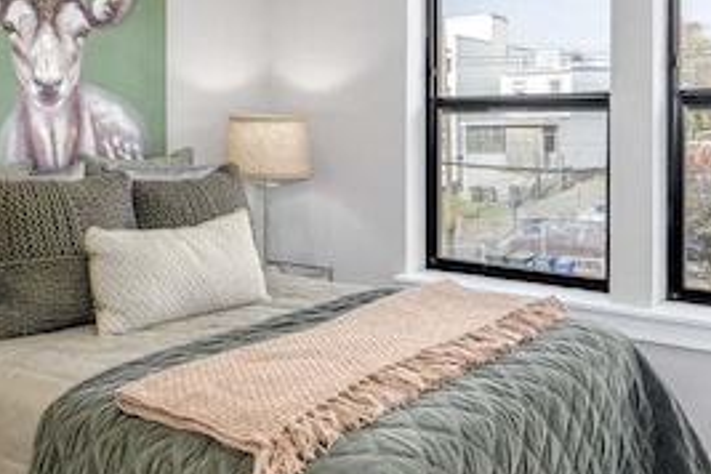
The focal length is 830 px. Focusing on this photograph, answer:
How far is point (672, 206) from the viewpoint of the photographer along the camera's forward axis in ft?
9.67

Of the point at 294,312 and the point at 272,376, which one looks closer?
the point at 272,376

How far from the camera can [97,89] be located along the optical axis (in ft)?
10.5

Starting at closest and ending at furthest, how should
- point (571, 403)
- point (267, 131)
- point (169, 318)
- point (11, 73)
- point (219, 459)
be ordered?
point (219, 459) < point (571, 403) < point (169, 318) < point (11, 73) < point (267, 131)

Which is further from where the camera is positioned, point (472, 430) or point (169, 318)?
point (169, 318)

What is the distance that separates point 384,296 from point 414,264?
102cm

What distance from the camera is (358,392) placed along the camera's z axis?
168 cm

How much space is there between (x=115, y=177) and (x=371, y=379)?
1239mm

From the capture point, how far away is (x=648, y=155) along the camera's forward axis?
9.42ft

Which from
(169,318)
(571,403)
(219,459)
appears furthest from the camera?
(169,318)

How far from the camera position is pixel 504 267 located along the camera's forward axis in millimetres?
3464

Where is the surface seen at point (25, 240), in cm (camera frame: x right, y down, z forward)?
(-90, 0, 231)

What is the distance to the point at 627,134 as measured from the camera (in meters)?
2.92

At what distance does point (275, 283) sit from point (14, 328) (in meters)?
0.88

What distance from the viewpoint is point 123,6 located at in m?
3.24

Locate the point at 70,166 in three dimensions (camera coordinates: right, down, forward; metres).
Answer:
(-1.07, -0.27, 3.13)

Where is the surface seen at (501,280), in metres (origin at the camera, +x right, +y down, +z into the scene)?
(0.61, 0.17, 3.44)

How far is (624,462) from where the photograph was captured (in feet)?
7.09

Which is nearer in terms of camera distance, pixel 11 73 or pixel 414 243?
pixel 11 73

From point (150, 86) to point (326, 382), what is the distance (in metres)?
2.06

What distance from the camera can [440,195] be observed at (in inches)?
144

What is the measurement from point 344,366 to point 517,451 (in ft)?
1.30

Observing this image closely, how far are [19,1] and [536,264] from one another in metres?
2.21
